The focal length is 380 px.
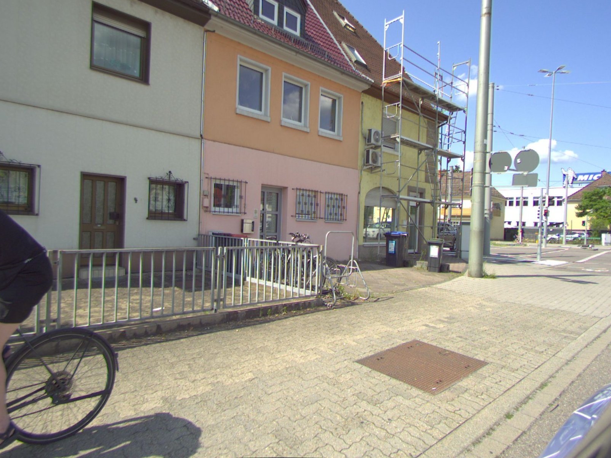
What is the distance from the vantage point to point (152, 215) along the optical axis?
8738 millimetres

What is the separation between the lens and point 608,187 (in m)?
52.2

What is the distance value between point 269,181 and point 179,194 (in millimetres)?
2802

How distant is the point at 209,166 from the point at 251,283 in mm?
3541

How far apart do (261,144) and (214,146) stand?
158 cm

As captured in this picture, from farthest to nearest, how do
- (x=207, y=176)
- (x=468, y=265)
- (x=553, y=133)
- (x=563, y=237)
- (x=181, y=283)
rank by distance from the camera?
1. (x=563, y=237)
2. (x=553, y=133)
3. (x=468, y=265)
4. (x=207, y=176)
5. (x=181, y=283)

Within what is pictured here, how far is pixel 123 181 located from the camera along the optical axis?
815 cm

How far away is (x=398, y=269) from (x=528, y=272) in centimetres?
412

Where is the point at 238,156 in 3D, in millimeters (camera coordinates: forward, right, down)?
(10187, -1843, -1907)

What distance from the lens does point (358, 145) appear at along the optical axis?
45.2ft

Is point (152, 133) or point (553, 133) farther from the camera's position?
point (553, 133)

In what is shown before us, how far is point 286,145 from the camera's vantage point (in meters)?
11.4

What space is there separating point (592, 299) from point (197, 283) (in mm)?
8089

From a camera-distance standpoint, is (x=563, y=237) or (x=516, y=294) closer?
(x=516, y=294)

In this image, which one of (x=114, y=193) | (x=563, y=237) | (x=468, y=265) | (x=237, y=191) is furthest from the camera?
(x=563, y=237)

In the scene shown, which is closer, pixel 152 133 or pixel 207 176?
pixel 152 133

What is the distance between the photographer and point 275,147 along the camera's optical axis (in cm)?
1115

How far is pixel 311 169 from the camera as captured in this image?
12.1m

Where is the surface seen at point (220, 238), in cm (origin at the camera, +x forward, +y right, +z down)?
(855, -194, 20)

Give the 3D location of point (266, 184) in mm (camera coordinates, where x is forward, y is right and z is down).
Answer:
(11235, -1181, -1277)

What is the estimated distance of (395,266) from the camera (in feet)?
38.5

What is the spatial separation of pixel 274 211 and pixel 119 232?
15.1ft

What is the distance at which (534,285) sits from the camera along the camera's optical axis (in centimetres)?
938
